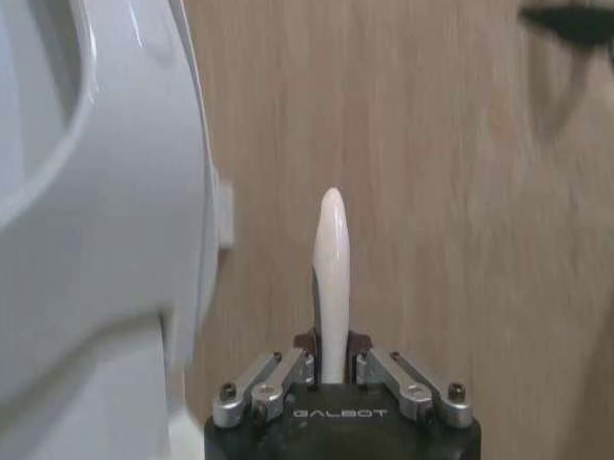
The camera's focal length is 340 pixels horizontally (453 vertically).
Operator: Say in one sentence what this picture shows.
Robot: A robot gripper has a slender white object between its fingers, beside a large glossy white object and in front of a light brown surface.
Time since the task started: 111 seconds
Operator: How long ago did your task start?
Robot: 111 seconds ago
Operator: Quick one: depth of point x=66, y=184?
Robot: 205 mm, roughly.
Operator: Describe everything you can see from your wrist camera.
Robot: My black and silver gripper is at the bottom of the view, with a long, smooth white object between its fingers. A large, glossy white object with a curved rim fills the left side. Behind them is a light brown, wood-like surface, with a blurry dark green object at the top right.
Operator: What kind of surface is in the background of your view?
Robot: It is a light brown surface that looks like wood.
